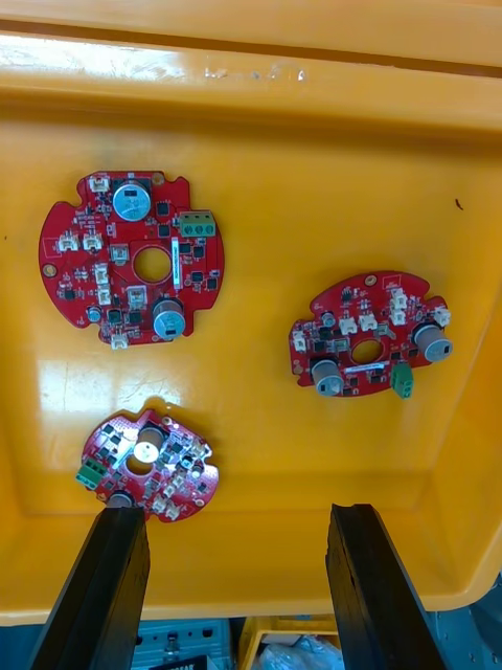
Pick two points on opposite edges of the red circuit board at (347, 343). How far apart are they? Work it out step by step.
Real size ≈ 9.3 cm
Opposite edges: (292, 371), (440, 297)
Apparent size = √((440 − 292)² + (371 − 297)²) = 165 px
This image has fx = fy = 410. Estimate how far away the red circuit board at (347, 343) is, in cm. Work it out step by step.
Depth = focal length × real size ÷ apparent size = 410 × 9.3 ÷ 165 = 23.1 cm
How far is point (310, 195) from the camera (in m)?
0.208
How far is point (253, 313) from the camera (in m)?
0.237
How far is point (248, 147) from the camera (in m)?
0.196
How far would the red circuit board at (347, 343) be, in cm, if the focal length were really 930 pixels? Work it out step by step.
Depth = focal length × real size ÷ apparent size = 930 × 9.3 ÷ 165 = 52.4 cm
